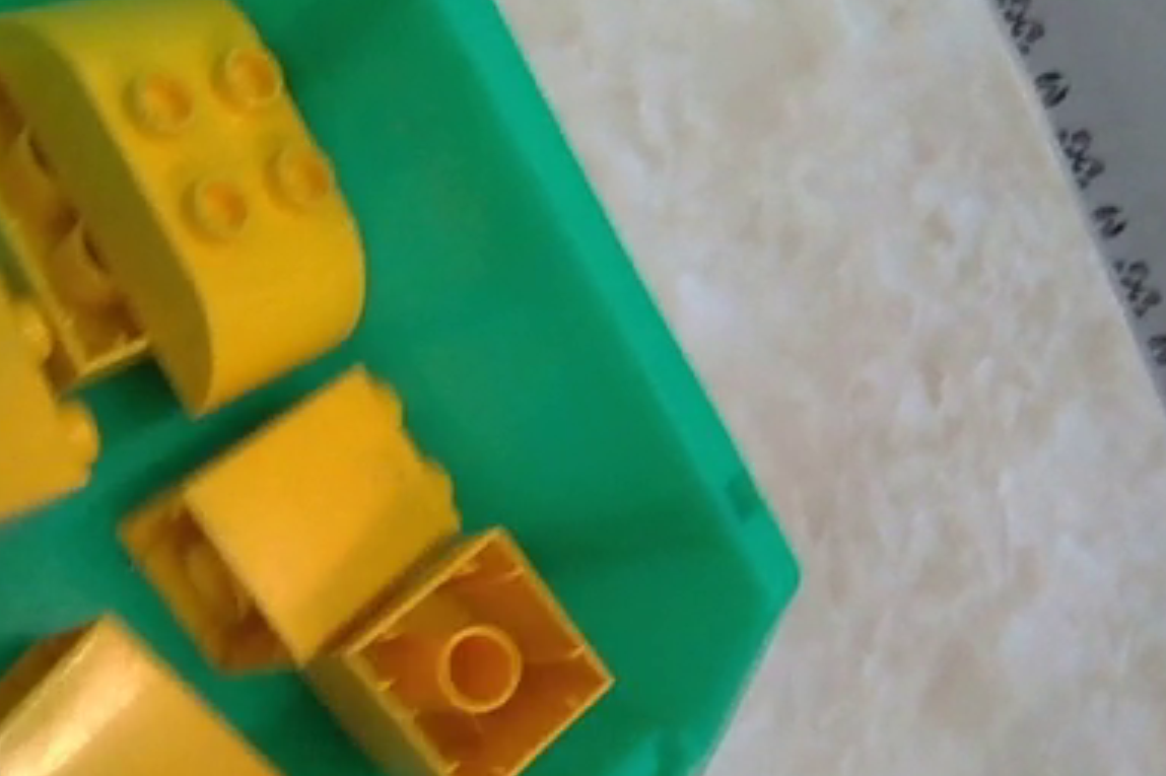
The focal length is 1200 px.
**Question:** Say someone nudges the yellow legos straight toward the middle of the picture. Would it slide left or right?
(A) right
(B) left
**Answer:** A

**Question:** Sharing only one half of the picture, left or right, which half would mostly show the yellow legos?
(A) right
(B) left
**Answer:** B

